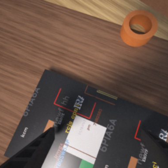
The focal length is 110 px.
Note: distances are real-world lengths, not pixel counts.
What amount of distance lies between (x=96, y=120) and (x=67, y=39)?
133mm

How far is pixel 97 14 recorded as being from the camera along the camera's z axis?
0.18 metres

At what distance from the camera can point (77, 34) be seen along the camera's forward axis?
6.95 inches

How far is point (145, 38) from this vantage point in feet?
0.47

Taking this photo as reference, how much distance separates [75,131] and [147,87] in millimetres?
118

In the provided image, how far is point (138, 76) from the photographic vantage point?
0.509 ft

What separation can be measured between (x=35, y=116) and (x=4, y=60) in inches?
4.29

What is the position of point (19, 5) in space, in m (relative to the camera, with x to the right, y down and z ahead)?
(-0.115, -0.140, 0.197)

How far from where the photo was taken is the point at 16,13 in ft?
0.64

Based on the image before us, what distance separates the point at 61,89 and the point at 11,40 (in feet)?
0.41

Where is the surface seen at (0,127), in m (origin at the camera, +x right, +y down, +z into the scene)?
(-0.120, 0.062, 0.161)

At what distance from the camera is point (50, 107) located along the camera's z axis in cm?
14.9

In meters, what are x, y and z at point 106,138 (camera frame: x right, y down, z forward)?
(0.029, 0.069, 0.135)

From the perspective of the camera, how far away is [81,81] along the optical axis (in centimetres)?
16.2

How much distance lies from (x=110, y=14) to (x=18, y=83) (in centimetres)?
18.6

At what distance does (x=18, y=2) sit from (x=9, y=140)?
0.754 ft

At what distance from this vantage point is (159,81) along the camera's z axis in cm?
15.1

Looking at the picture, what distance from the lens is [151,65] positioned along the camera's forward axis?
156 mm
